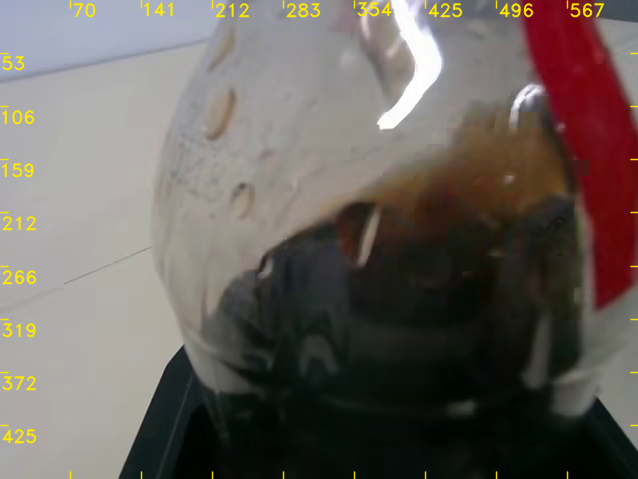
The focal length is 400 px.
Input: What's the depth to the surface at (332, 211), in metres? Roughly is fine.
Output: 0.14 m
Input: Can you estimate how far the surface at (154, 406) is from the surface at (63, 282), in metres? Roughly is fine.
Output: 0.16 m
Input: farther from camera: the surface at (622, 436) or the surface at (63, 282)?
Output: The surface at (63, 282)
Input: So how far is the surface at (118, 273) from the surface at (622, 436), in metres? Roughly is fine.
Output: 0.20 m
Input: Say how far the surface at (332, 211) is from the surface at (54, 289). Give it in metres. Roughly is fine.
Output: 0.14 m
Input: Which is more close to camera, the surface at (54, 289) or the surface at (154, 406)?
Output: The surface at (154, 406)
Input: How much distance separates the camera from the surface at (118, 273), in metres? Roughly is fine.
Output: 0.19 m
